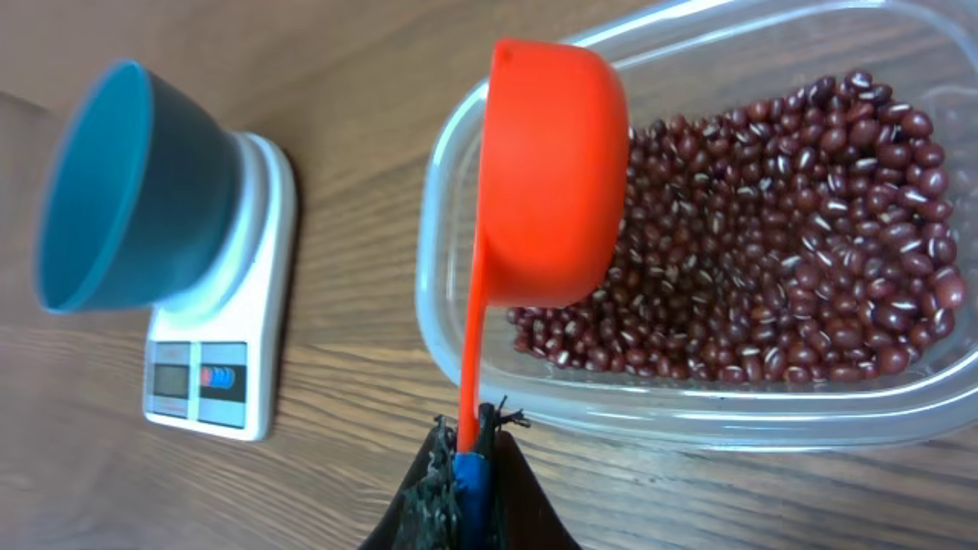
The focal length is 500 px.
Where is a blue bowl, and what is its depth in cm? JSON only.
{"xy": [144, 174], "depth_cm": 26.5}
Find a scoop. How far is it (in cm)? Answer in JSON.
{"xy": [555, 130], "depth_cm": 9.6}
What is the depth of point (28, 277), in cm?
70.9
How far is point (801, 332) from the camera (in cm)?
14.3
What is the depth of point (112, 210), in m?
0.382
